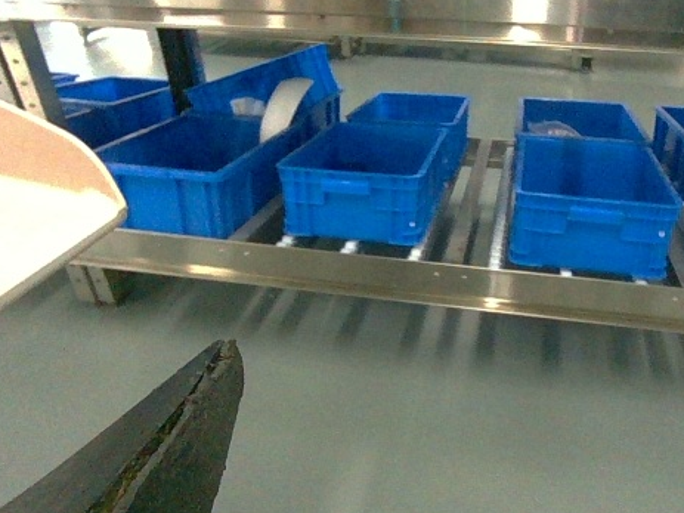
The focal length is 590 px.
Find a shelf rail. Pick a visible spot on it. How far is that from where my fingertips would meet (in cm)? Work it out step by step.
Where the fingertips would meet: pixel (477, 367), depth ≈ 10.1 cm
Shelf rail: pixel (531, 290), depth ≈ 118.1 cm
Ahead = object depth - fingertip depth = 118.1 - 10.1 = 108.0 cm
Right of the fingertips ≈ 20.3 cm
Down from the fingertips ≈ 9.2 cm
Total distance = √(ahead² + right² + down²) = √(108.0² + 20.3² + 9.2²) = 110.3 cm
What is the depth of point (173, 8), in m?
0.973
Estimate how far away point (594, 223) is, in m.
1.158
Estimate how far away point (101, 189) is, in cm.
29.2
